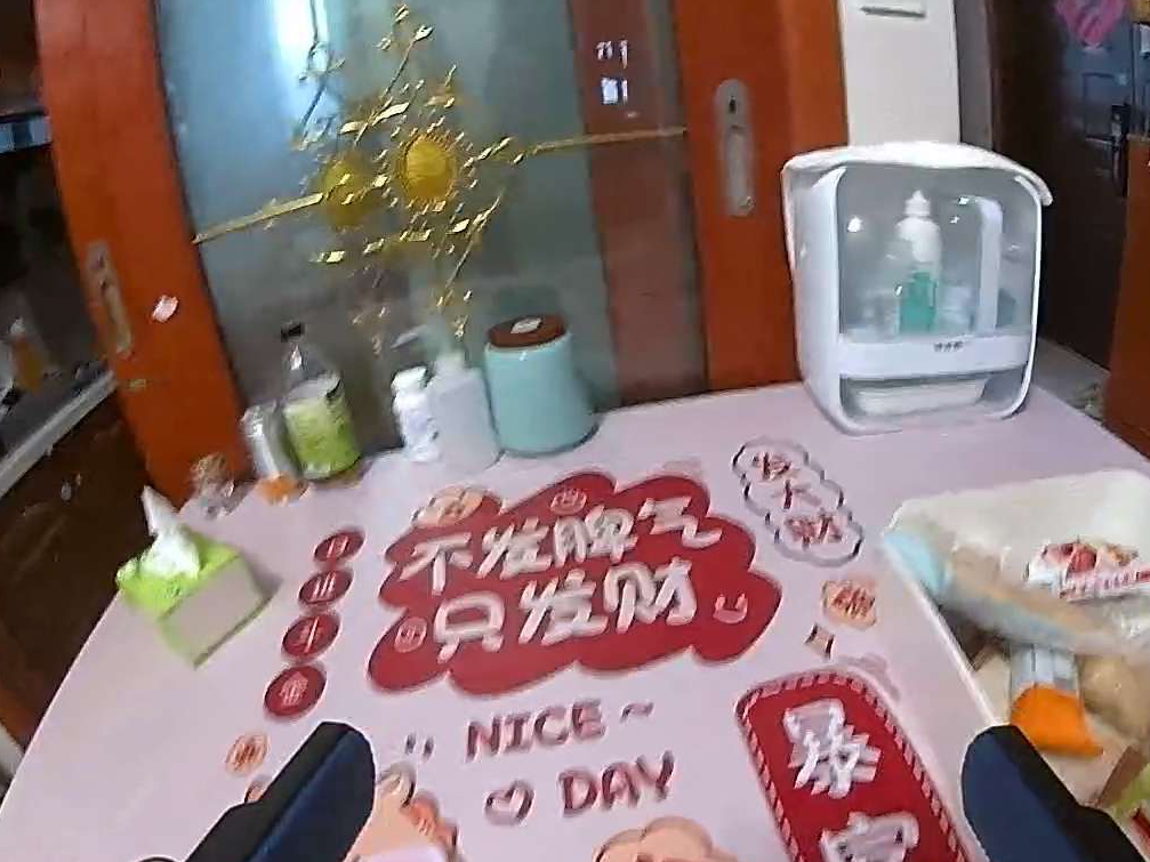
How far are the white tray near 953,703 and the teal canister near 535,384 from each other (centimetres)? The distance is about 52.9 centimetres.
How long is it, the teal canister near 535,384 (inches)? It's 6.0 inches long.
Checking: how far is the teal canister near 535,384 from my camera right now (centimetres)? 71.8 centimetres, roughly.
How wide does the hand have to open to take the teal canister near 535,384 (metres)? Around 0.101 metres, I'd say.
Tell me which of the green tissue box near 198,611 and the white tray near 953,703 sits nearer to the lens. Going with the white tray.
